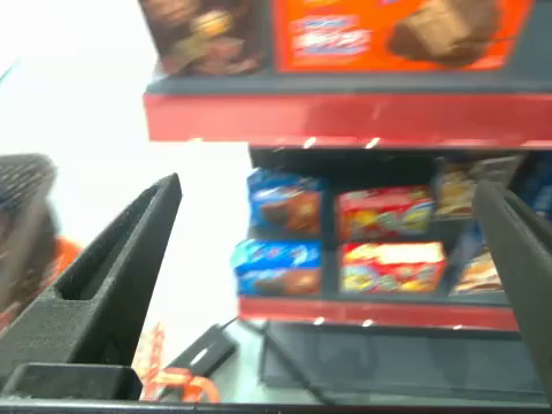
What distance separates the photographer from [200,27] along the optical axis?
28.5 centimetres

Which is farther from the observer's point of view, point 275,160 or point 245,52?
point 275,160

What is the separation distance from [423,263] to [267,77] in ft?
1.256

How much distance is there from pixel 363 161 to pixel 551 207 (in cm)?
31.8

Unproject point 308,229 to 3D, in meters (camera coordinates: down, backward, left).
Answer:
(0.040, -0.680, -0.061)

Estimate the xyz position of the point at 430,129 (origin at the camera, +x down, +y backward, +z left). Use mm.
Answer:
(-64, -304, -127)

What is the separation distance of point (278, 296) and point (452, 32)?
0.460 m

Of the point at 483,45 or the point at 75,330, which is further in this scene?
the point at 483,45

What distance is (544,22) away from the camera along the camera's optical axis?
34.7 centimetres

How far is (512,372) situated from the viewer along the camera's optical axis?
890mm

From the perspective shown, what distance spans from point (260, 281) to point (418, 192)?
0.293 metres

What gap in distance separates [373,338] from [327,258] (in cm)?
42.2

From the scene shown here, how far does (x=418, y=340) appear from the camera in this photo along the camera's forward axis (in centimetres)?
94.3

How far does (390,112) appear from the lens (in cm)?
30.1

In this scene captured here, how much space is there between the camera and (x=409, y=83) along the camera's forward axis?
0.300 m

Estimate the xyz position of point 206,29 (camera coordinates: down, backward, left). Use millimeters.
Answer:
(-133, -286, 51)

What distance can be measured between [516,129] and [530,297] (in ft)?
0.848

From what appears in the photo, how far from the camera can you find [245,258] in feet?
1.932

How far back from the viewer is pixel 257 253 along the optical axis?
1.944 ft

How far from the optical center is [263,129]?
0.317m

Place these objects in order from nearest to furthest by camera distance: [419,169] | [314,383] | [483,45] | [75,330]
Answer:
1. [75,330]
2. [483,45]
3. [419,169]
4. [314,383]

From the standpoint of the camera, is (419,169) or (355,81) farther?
(419,169)

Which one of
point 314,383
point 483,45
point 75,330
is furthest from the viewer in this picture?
point 314,383
